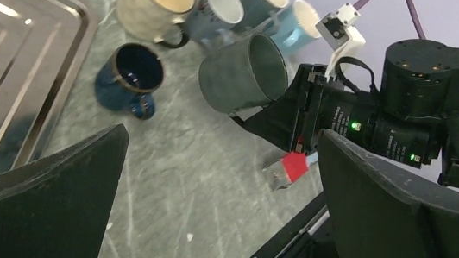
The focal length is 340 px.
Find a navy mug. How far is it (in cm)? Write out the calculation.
Position in the image: (133, 72)
Edges: (120, 110), (140, 44)
Span in pixels = √((140 − 120)² + (110 − 44)²) = 69 px
Physical span ≈ 8.6 cm
Distance from the camera = focal length × physical span / span in pixels = 340 × 8.6 / 69 = 42.4 cm
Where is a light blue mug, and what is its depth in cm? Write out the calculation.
Position in the image: (292, 29)
Edges: (281, 10), (305, 45)
Span in pixels = √((305 − 281)² + (45 − 10)²) = 42 px
Physical span ≈ 7.9 cm
Distance from the camera = focal length × physical span / span in pixels = 340 × 7.9 / 42 = 64.0 cm
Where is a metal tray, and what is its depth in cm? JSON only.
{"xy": [17, 78], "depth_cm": 37.1}
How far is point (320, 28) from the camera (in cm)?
36.1
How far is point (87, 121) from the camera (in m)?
0.405
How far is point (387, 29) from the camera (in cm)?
67.0
